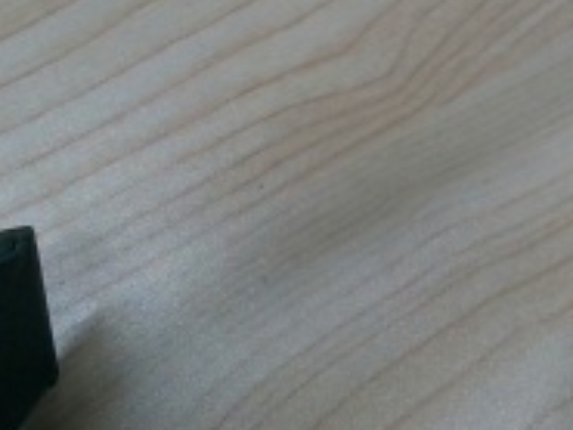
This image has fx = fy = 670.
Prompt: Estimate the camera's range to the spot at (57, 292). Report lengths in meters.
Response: 0.117 m.

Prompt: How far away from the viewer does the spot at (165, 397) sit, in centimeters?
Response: 10.9 cm.

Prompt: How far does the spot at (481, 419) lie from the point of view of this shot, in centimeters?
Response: 10.5 cm.

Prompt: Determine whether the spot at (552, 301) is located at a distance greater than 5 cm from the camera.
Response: Yep.

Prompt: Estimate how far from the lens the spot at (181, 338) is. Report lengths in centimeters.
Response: 11.3 cm.

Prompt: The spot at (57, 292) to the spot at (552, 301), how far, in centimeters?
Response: 8.6 cm.

